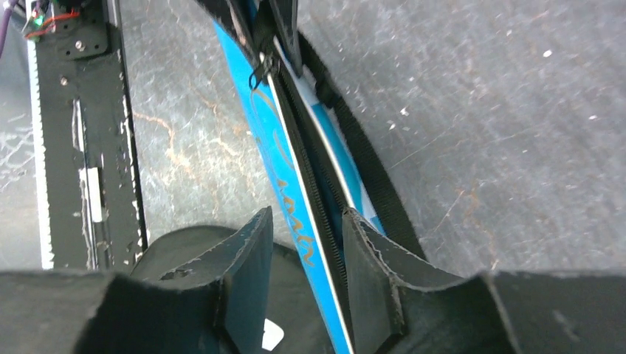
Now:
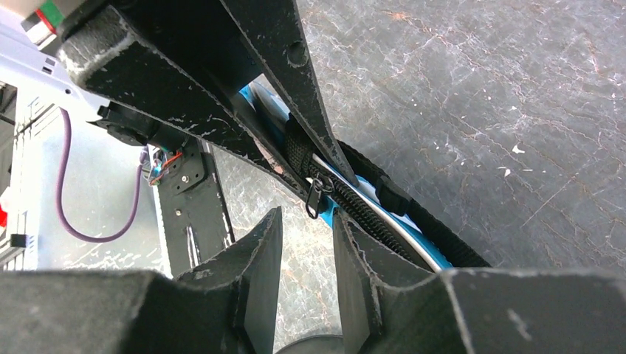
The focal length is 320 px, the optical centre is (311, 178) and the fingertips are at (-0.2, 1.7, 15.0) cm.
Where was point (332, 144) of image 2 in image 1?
[292, 35]
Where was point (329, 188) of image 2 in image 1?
[275, 70]
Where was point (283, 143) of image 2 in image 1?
[253, 19]
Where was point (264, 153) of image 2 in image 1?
[235, 22]
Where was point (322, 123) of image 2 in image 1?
[290, 15]
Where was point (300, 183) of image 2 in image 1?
[255, 55]
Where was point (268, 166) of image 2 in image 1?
[235, 35]
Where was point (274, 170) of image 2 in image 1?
[239, 40]
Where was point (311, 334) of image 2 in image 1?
[199, 224]
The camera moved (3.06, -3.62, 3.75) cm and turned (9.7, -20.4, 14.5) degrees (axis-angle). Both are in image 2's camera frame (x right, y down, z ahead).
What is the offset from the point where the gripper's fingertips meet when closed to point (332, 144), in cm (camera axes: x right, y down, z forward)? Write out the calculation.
In image 1: (292, 35)
Lens distortion: small
Corrected for the turn = (292, 35) rotated by (-9.7, 20.4, -14.5) degrees = (377, 88)
Shift in y = 88 - 144 = -56 px
Pixels from centre = 88 - 178 = -90 px
Depth = (focal length × move down - pixels from centre × move ahead) / shift = (320 × (-3.62) - (-90) × 3.75) / (-56) = (-1158.4 - (-337.5)) / (-56) = -820.9 / (-56) = 14.7 cm
Right of the camera = (x - centre x) × depth / focal length = (332 - 311) × 14.7 / 320 = 1.0 cm
Down from the camera = (y - centre y) × depth / focal length = (144 - 178) × 14.7 / 320 = -1.6 cm
From the fingertips = (right, down, depth) - fingertips = (1.0, -1.6, 14.7) - (-0.2, 1.7, 15.0) = (1.2, -3.3, -0.3) cm
Would the fingertips close on that exact spot? no
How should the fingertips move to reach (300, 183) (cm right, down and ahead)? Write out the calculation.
In image 1: (255, 55)
Lens distortion: small
Corrected for the turn = (255, 55) rotated by (-9.7, 20.4, -14.5) degrees = (348, 118)
Shift in y = 118 - 183 = -65 px
Pixels from centre = 118 - 178 = -60 px
Depth = (focal length × move down - pixels from centre × move ahead) / shift = (320 × (-3.62) - (-60) × 3.75) / (-65) = (-1158.4 - (-225)) / (-65) = -933.4 / (-65) = 14.4 cm
Right of the camera = (x - centre x) × depth / focal length = (300 - 311) × 14.4 / 320 = -0.5 cm
Down from the camera = (y - centre y) × depth / focal length = (183 - 178) × 14.4 / 320 = 0.2 cm
From the fingertips = (right, down, depth) - fingertips = (-0.5, 0.2, 14.4) - (-0.2, 1.7, 15.0) = (-0.3, -1.5, -0.6) cm
Would the fingertips close on that exact spot? maybe
